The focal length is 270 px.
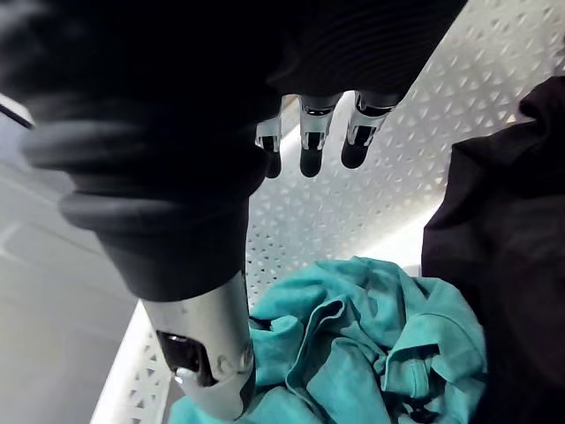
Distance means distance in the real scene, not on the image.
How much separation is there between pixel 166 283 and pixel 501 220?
0.712 ft

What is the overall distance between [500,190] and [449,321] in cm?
10.4

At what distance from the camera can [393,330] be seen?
0.557 feet

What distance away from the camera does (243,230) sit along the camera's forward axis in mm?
66

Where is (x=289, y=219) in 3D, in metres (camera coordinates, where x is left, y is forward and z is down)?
(-0.012, 0.251, -0.002)

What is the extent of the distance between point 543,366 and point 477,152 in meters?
0.150

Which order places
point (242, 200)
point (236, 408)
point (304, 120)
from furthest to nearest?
point (304, 120)
point (236, 408)
point (242, 200)

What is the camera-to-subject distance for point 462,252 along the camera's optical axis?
194 millimetres

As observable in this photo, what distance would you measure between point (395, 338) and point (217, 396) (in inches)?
5.26

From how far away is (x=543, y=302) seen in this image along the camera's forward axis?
137 millimetres

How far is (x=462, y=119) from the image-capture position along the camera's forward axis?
0.183 metres

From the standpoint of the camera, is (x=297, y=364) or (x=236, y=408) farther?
(x=297, y=364)

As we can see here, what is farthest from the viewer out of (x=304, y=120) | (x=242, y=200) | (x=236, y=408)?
(x=304, y=120)

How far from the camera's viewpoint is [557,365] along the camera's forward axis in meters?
0.086

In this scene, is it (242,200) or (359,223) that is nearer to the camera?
(242,200)

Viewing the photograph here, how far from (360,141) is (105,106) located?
0.405 ft

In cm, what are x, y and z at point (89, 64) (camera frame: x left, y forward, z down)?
(2.7, 3.8, -2.2)

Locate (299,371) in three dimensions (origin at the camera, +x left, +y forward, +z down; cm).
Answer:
(-1.4, 15.8, 8.9)

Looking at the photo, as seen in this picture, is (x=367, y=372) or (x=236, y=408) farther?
(x=367, y=372)

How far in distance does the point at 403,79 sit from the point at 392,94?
0.43 inches

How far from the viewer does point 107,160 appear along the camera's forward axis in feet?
0.152

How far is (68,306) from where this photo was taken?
1.025ft

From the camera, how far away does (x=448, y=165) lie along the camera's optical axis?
20.9 centimetres
